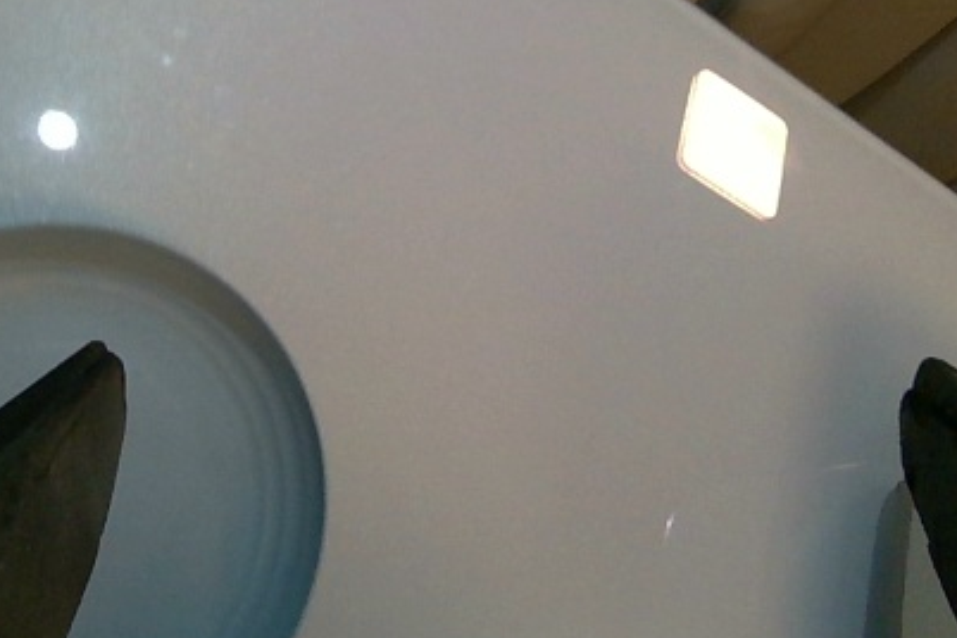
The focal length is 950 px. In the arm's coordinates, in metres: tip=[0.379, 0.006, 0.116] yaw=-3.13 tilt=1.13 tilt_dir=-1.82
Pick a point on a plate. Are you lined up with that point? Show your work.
Plate: at (151, 432)
Going straight down, the gripper lands at: (12, 623)
Gap right in the image: about 0.035 m
Gap up in the image: about 0.070 m
Image right, in the arm's axes = (cos(yaw), sin(yaw)) = (cos(-3.13), sin(-3.13)) = (-1.000, -0.012)
Image up, in the arm's axes = (-sin(yaw), cos(yaw)) = (0.012, -1.000)
Move = gap right * image right + gap up * image up = 0.035 * (-1.000, -0.012) + 0.070 * (0.012, -1.000) = (-0.034, -0.070) m
Goal = tip + move = (0.379, 0.006) + (-0.034, -0.070) = (0.345, -0.064) m
Length of the move = sqrt((-0.034)^2 + (-0.070)^2) = 0.078 m
Lined up (within 0.02 m)? 0.078 >= 0.02, so no
